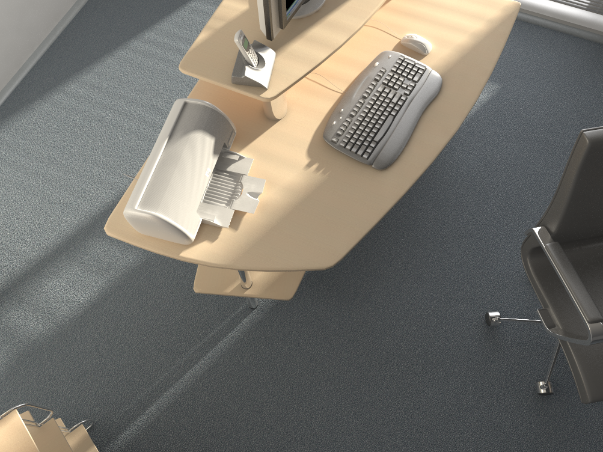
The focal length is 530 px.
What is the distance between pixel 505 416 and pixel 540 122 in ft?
4.78

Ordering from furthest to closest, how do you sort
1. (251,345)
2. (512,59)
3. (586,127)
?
(512,59) → (586,127) → (251,345)

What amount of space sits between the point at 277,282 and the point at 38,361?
1.07m

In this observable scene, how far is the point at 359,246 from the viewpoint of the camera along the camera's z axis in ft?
7.93

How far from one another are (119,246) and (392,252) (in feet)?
4.07

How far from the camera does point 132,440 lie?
2.08 m

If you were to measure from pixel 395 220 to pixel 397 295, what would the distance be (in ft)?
1.19

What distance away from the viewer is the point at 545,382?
2084 millimetres

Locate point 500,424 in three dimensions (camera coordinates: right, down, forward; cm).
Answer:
(78, 78, 209)

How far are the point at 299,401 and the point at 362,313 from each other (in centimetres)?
45

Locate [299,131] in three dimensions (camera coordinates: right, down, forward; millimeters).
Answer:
(-8, -319, 1807)

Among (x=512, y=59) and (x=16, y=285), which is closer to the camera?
(x=16, y=285)

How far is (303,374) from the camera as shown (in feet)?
7.16

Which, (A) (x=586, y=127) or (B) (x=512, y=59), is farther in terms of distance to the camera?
(B) (x=512, y=59)

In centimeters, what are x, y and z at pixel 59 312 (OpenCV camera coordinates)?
(-105, 38, 230)

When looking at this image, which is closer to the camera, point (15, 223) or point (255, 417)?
point (255, 417)

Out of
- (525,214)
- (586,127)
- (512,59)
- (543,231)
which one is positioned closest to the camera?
(543,231)

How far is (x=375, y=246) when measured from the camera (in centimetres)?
242

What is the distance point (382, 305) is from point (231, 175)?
0.96m

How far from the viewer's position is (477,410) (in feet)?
6.94

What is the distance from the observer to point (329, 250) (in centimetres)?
162

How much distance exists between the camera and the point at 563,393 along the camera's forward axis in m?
2.14

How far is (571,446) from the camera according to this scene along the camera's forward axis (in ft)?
6.75
